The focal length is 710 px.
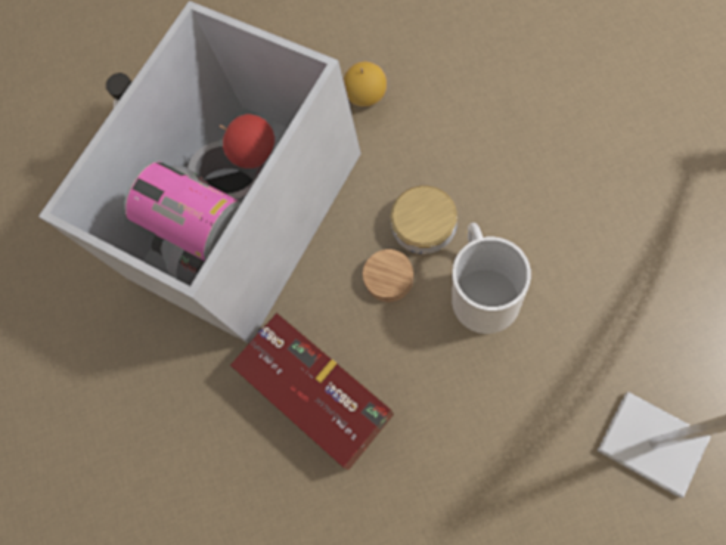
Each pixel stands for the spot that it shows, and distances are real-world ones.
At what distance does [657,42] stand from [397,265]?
19.22 inches

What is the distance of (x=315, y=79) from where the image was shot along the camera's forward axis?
816 millimetres

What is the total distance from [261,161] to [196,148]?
147 mm

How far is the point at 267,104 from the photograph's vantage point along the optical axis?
95.7 cm

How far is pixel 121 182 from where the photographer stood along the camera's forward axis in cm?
83.8

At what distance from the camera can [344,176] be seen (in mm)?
955

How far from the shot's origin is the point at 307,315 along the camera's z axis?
91.2cm

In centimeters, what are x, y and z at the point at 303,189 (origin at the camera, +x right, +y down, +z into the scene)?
(-7.2, -9.9, 84.0)

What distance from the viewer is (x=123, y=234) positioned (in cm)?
88.8

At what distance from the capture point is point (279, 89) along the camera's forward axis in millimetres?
893

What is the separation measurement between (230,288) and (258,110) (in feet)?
1.081

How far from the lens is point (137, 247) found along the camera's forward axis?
0.932m

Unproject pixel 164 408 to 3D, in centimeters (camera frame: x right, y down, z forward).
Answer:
(-25.0, 17.1, 89.5)

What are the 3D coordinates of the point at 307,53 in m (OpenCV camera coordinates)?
(-0.061, -0.241, 0.774)

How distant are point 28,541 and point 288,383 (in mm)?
373

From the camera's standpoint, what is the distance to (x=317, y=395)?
32.48 inches
